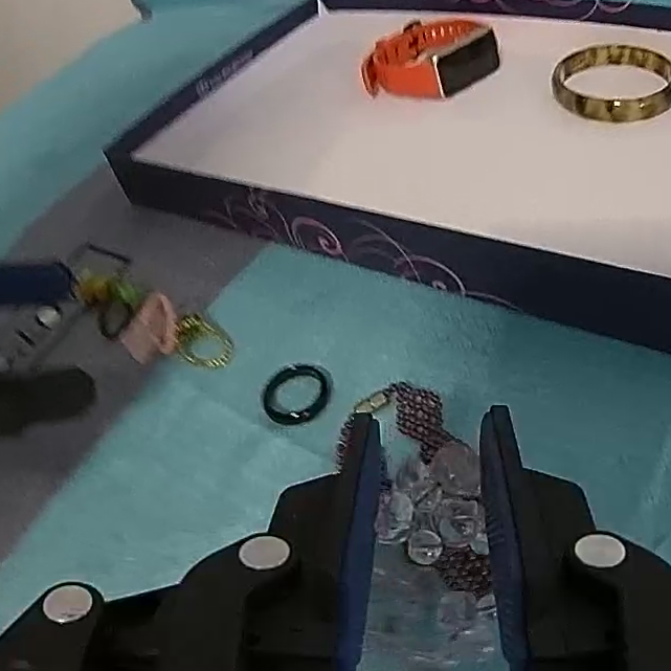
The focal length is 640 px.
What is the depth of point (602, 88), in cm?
29.0
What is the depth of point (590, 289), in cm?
17.9
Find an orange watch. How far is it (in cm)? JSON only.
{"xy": [441, 59], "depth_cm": 29.5}
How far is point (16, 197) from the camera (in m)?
0.347
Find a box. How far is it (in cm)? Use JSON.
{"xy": [644, 233], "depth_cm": 21.8}
